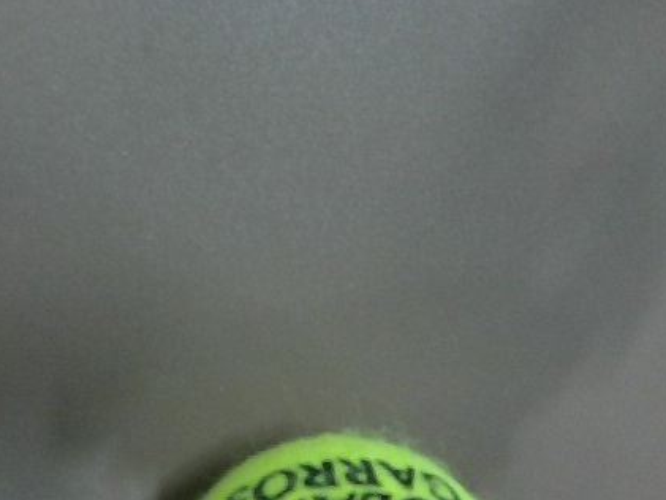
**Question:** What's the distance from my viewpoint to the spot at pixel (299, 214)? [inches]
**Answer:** Maybe 6.3 inches.

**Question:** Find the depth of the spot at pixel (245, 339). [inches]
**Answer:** The depth is 6.3 inches.

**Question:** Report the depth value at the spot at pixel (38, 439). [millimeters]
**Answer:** Somewhere near 152 millimeters.

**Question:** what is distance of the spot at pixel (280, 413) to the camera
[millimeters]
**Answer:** Approximately 166 millimeters.

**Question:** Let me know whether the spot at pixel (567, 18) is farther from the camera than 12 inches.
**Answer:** no

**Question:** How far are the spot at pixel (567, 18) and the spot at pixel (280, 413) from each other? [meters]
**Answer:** Roughly 0.111 meters in a straight line.

